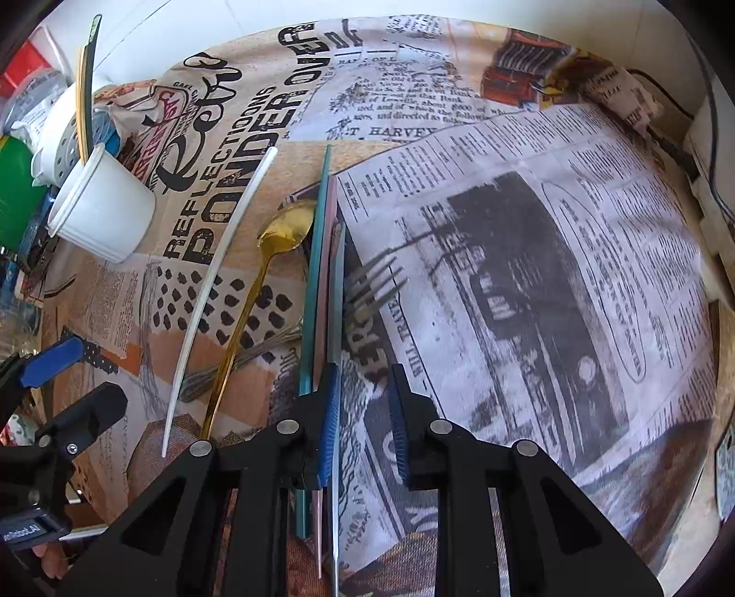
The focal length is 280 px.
Operator: farther from camera: the point at column 335, row 494 than the point at column 167, row 199?
Robot: no
Operator: is the point at column 261, row 434 nearer to camera compared to the point at column 427, row 114
Robot: yes
Operator: How far is the point at column 196, row 168 from me, looking through this camera? Tell me briefly.
Robot: Around 210 mm.
